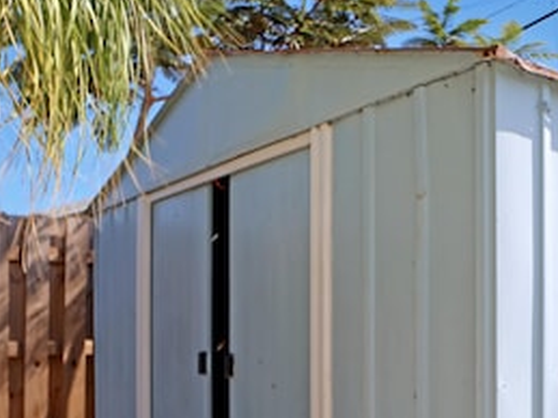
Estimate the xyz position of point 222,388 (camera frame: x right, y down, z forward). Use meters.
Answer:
(-0.27, 0.89, 3.44)

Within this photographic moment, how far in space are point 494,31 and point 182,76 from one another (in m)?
4.45

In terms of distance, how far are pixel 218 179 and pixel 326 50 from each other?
994 millimetres

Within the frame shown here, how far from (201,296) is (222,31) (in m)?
1.24

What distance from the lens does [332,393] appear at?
2481 millimetres

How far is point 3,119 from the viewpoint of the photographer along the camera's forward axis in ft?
6.12

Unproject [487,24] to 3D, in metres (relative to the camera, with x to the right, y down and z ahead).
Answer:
(2.08, -1.80, 6.98)

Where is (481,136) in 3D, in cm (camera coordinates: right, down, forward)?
(58, -21, 199)

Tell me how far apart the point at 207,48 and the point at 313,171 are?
2.94ft

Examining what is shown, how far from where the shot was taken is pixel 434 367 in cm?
205

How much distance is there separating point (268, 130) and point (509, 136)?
126 centimetres

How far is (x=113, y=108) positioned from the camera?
1.99 meters

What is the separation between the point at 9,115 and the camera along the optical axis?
1.87 m

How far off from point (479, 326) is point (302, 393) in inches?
38.7

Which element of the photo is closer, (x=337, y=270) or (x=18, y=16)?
(x=18, y=16)

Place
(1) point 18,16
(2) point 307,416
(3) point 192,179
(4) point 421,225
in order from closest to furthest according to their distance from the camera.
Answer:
(1) point 18,16, (4) point 421,225, (2) point 307,416, (3) point 192,179

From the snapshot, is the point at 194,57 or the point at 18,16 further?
the point at 194,57

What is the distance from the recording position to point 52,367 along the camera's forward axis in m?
5.40

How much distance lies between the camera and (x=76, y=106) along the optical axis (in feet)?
6.26

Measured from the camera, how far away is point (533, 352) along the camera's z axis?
196cm

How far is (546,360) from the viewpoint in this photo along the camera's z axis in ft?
6.53

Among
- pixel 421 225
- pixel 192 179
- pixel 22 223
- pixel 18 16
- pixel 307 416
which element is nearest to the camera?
pixel 18 16
